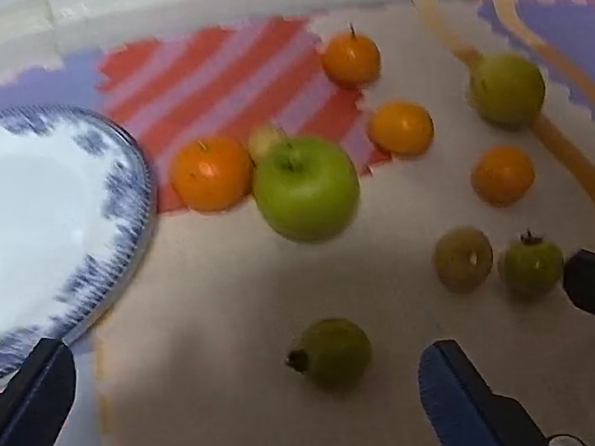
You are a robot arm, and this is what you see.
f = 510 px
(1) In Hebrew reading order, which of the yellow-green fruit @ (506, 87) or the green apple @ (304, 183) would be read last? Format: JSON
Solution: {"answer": "the green apple"}
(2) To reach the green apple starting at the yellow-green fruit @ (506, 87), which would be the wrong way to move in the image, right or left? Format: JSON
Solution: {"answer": "right"}
